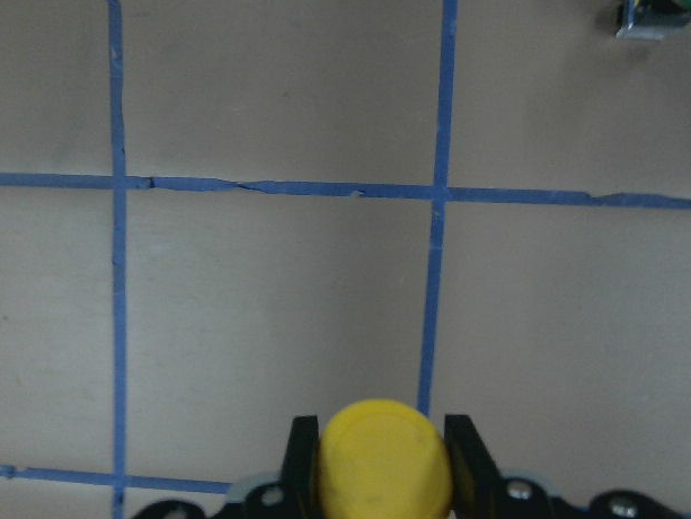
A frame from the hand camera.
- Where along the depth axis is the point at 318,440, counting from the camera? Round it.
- 15cm
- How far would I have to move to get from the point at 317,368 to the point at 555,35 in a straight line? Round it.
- 29cm
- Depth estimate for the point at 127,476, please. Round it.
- 42cm
